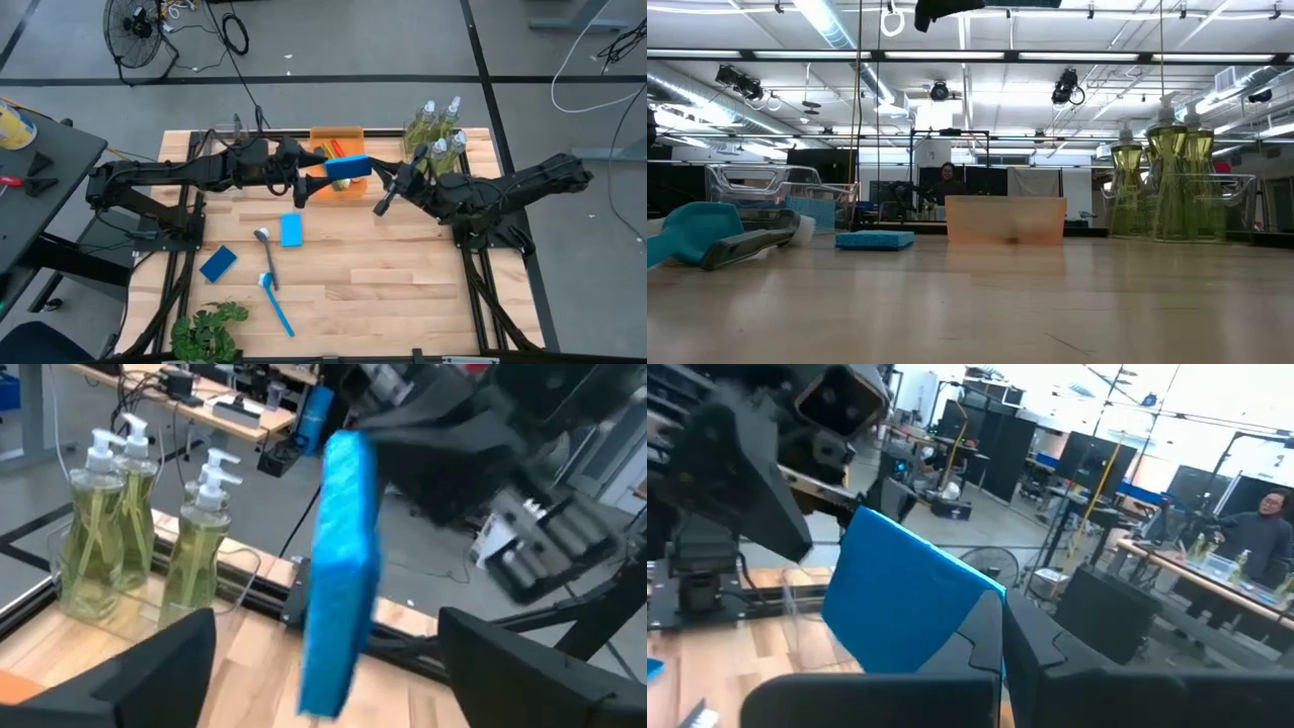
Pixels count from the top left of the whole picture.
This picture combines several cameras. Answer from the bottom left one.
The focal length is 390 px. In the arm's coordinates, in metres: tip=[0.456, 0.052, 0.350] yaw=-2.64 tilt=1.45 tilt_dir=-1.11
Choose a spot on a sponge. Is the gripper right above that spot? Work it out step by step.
Sponge: pixel (338, 569)
Going straight down, the gripper lands at: (330, 628)
Gap right in the picture ≈ -0.006 m, ignoring height (the point only appears right of the landing spot because of the viewpoint)
Gap up in the picture ≈ -0.006 m, ignoring height (the point only appears above the landing spot because of the viewpoint)
Picture right, in the arm's axes = (cos(yaw), sin(yaw)) = (cos(-2.64), sin(-2.64)) = (-0.877, -0.481)
Picture up, in the arm's axes = (-sin(yaw), cos(yaw)) = (0.481, -0.877)
Move = gap right × picture right + gap up × picture up = -0.006 × (-0.877, -0.481) + (-0.006) × (0.481, -0.877) = (0.002, 0.008) m
Target = tip + move = (0.456, 0.052) + (0.002, 0.008) = (0.458, 0.060) m
Length of the move = √(0.002² + 0.008²) = 0.008 m
Lined up (within 0.02 m)? 0.008 < 0.02, so yes
